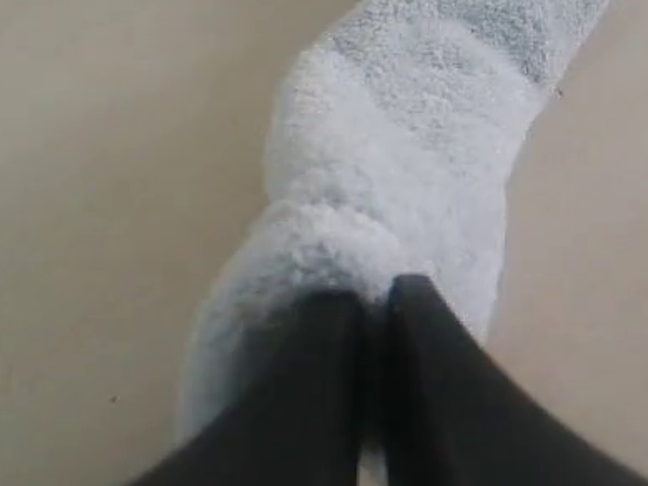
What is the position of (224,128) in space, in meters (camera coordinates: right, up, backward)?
(-0.045, 0.051, -0.368)

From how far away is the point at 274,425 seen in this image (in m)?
0.079

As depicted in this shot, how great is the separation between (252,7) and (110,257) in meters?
0.131

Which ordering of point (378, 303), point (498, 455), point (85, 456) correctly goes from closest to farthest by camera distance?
point (498, 455)
point (378, 303)
point (85, 456)

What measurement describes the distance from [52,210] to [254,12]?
0.413 ft

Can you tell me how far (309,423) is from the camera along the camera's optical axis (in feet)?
0.258

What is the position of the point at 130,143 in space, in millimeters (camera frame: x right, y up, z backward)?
(-84, 43, -361)

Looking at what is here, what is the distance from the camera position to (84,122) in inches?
14.17

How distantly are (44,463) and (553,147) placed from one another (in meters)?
0.255

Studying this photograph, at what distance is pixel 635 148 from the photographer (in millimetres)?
387

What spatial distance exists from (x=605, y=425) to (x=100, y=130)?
25.6 cm

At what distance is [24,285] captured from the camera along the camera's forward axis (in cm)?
34.5

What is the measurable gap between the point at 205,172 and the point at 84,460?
0.407 feet

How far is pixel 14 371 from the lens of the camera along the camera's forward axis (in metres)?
0.339

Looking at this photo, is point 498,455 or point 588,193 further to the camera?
point 588,193

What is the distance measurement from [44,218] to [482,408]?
30.1 centimetres

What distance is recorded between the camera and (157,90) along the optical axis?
0.367 m

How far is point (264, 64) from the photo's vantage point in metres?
0.375

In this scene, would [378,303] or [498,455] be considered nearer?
[498,455]

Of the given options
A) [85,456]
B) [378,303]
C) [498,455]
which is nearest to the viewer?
[498,455]

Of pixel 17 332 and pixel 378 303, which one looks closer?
pixel 378 303

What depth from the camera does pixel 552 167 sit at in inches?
14.90

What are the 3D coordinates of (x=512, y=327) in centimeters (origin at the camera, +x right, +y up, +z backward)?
(8.2, -3.6, -35.9)
